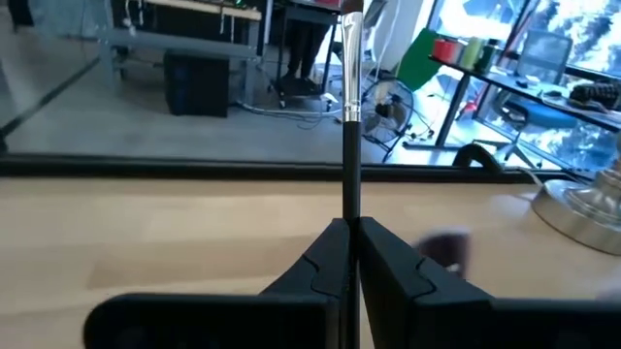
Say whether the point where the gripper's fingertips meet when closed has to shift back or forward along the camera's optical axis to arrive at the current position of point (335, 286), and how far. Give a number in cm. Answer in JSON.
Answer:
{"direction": "back", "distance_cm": 4.9}

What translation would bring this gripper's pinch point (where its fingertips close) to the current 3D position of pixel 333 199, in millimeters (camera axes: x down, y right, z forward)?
(7, 14, 279)

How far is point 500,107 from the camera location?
9.776 feet

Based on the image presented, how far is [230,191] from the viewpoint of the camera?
364 millimetres

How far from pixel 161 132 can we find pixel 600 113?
2.75 metres

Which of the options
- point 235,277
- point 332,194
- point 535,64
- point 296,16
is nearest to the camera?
point 235,277

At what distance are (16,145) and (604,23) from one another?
14.852ft

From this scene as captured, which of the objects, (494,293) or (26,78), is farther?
(26,78)

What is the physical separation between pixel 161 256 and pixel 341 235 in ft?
0.76

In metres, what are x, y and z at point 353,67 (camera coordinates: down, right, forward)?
(-0.036, 0.013, 0.102)

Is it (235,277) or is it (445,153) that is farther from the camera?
(445,153)

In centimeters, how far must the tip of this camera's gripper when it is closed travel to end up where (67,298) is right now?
22.4

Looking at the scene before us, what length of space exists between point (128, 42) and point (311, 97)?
5.973 feet

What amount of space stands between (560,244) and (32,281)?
0.54m

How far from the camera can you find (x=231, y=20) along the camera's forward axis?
2.97 m

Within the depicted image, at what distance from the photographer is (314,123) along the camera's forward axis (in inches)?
122.24

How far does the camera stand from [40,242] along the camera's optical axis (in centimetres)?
25.4

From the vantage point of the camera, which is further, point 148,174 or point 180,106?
point 180,106

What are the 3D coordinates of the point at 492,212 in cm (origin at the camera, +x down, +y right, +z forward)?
(4.8, 24.4, 42.6)

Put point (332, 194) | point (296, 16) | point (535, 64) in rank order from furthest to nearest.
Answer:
1. point (296, 16)
2. point (535, 64)
3. point (332, 194)

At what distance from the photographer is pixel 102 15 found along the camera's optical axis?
2801 millimetres

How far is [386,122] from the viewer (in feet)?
9.05

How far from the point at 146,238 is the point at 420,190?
345 mm

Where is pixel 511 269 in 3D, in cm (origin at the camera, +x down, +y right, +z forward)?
(9.8, 21.2, 33.4)

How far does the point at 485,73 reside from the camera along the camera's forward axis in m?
2.28

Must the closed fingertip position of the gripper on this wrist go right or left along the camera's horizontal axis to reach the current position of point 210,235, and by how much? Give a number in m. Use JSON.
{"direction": "left", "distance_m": 0.109}

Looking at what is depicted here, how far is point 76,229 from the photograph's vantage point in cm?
27.3
